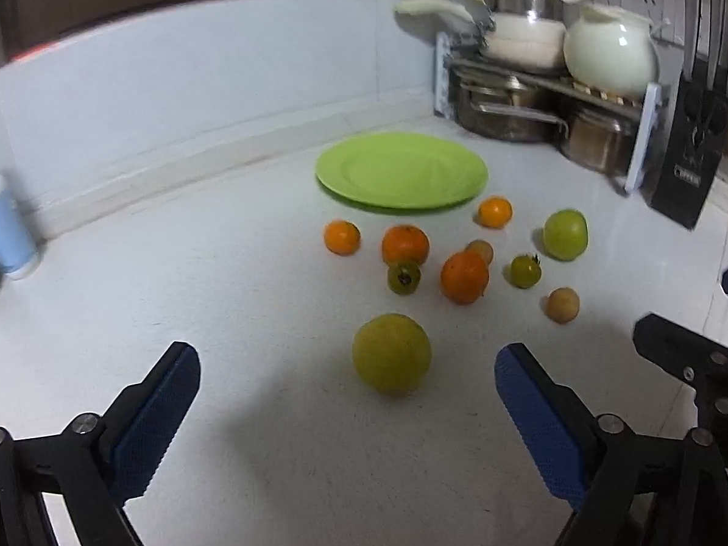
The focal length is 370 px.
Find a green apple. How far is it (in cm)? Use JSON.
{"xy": [565, 233], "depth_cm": 30.9}
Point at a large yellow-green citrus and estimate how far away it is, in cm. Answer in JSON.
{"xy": [392, 354], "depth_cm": 21.0}
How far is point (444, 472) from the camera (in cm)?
18.2
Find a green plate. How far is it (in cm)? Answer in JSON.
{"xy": [401, 169], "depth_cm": 49.4}
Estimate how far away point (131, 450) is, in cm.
6.4
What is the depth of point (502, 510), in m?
0.16
